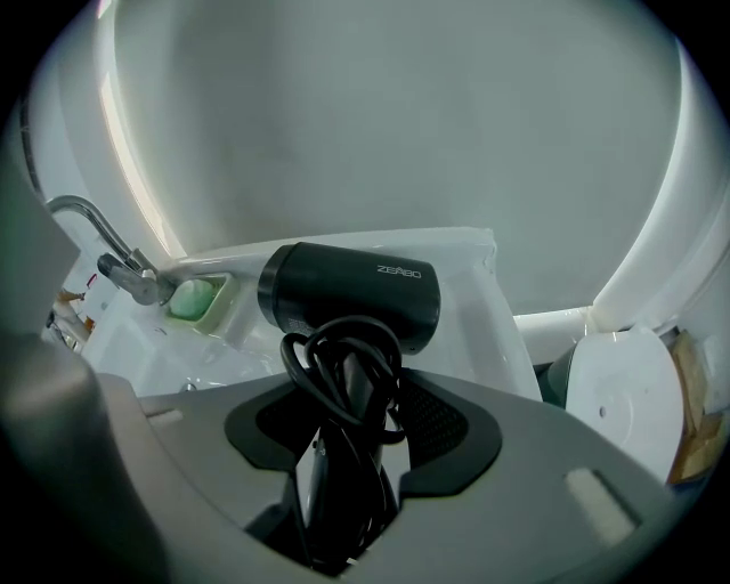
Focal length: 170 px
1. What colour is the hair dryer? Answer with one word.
Black
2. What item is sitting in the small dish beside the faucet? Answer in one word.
Soap
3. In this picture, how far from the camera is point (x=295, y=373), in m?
about 0.079 m
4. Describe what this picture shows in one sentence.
A gripper holds a hair dryer with its cord bundled around the handle above a white sink, with a faucet and a soap dish to the left.
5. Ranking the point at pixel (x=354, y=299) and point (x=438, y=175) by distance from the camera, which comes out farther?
point (x=438, y=175)
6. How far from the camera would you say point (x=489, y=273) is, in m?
about 0.173 m
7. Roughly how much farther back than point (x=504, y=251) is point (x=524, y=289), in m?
about 0.064 m
